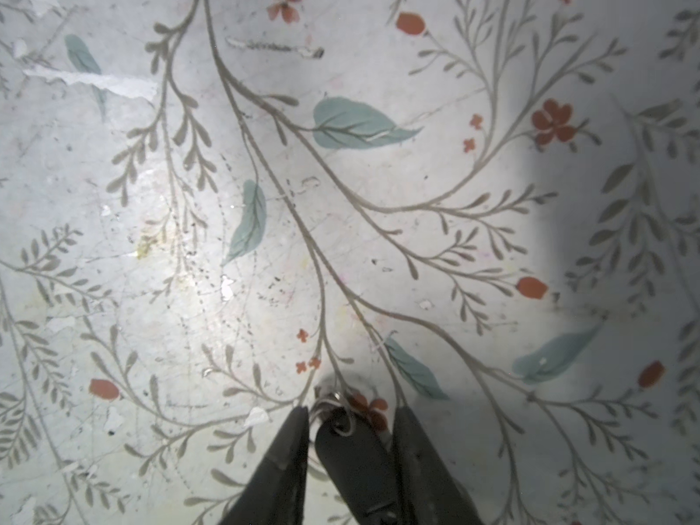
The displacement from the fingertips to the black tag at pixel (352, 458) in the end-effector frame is 0.1 centimeters to the right, 1.1 centimeters down and 0.4 centimeters back.
